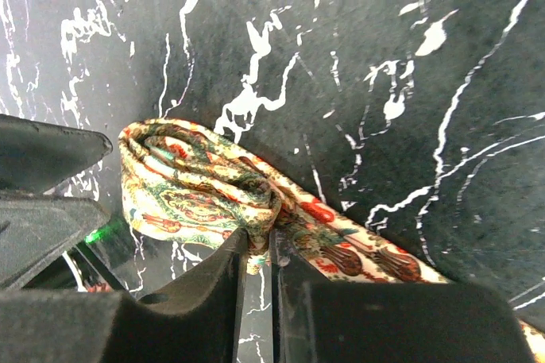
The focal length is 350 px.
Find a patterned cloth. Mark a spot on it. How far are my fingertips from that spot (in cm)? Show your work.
Where the fingertips would meet: pixel (256, 235), depth ≈ 14.9 cm
Patterned cloth: pixel (202, 190), depth ≈ 14.3 cm
Ahead = object depth − fingertip depth = 14.3 − 14.9 = -0.6 cm
Right of the fingertips ≈ -2.2 cm
Down from the fingertips ≈ -1.9 cm
Straight-line distance = √(ahead² + right² + down²) = √((-0.6)² + (-2.2)² + (-1.9)²) = 3.0 cm
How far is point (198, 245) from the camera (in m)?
0.216
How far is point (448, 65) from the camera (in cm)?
9.6
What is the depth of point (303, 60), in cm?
12.2
